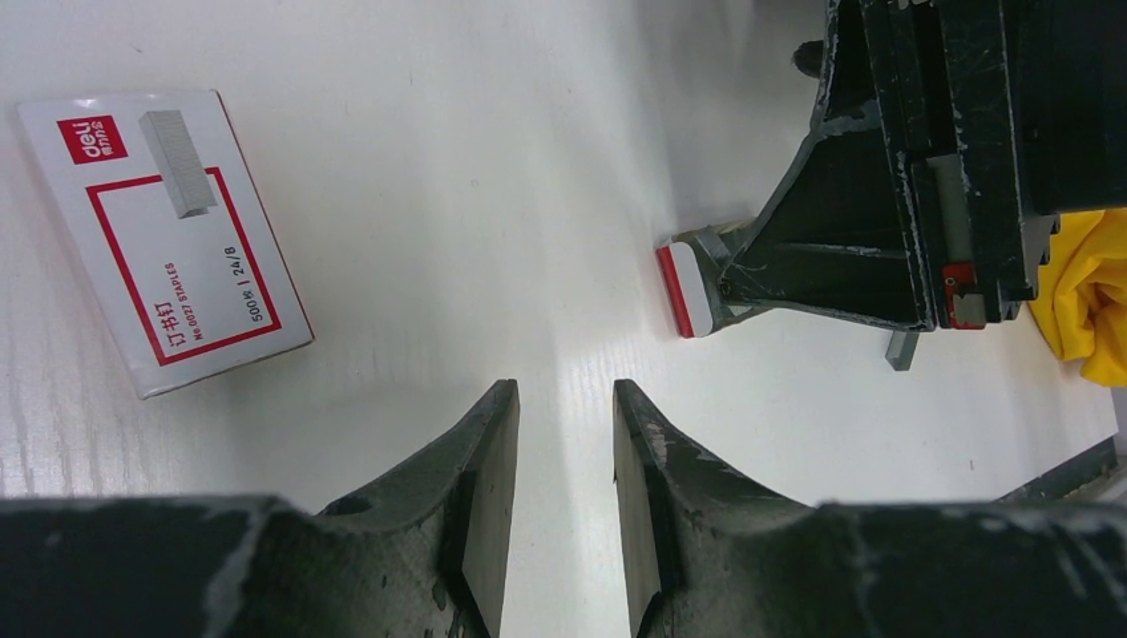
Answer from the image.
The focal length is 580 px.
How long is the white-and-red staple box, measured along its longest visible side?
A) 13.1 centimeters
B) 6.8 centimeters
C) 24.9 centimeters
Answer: B
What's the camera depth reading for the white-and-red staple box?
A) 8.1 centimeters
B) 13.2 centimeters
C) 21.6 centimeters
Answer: B
